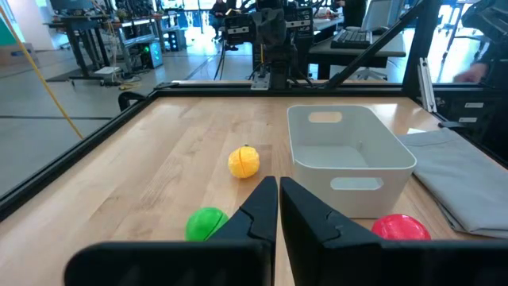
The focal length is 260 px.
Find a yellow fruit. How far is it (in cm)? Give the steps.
Location: (244, 157)
Endpoints: (228, 162), (259, 162)
Apparent size = 259 - 228 = 31 px
Real size ~ 4.6 cm
Depth = focal length * real size / apparent size = 260 * 4.6 / 31 = 38.6 cm
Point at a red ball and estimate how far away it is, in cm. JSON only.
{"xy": [395, 226], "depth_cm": 25.6}
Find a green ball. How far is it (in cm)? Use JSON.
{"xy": [209, 218], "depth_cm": 27.4}
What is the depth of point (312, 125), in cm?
46.2
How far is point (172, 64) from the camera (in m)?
4.821
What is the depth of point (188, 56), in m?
5.245
